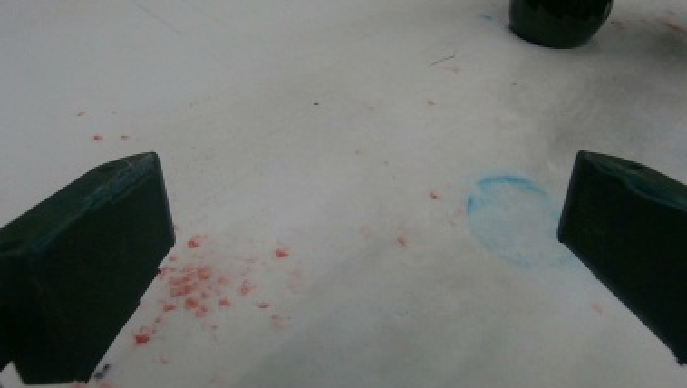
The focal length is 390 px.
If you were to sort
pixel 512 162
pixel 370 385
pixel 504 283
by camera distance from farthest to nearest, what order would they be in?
pixel 512 162
pixel 504 283
pixel 370 385

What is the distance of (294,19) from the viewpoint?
11.15 inches

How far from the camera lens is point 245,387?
0.377ft

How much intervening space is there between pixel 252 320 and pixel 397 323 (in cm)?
4.8

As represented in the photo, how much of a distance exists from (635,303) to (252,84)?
20.2 centimetres

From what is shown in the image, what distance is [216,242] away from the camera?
14.8 centimetres

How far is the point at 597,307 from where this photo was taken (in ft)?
0.450

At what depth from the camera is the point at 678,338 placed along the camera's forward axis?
0.208 ft

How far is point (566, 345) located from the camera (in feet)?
0.419

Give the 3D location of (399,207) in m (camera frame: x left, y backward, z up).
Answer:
(-0.023, -0.164, -0.006)

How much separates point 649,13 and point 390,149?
302 millimetres

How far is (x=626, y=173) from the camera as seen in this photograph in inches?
2.81

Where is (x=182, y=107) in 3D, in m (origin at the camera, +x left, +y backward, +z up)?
(0.084, -0.204, 0.045)

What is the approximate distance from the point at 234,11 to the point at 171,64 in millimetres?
82

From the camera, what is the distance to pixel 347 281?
0.140 metres

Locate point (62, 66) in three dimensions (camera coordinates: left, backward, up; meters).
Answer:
(0.162, -0.226, 0.074)

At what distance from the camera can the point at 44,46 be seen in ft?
0.785

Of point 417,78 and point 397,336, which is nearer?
point 397,336

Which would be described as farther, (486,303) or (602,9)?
(602,9)

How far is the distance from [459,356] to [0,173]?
0.642 ft

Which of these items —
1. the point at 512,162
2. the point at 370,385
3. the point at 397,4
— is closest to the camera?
the point at 370,385

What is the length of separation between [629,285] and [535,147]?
13.8cm

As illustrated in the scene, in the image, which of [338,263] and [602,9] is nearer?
[338,263]
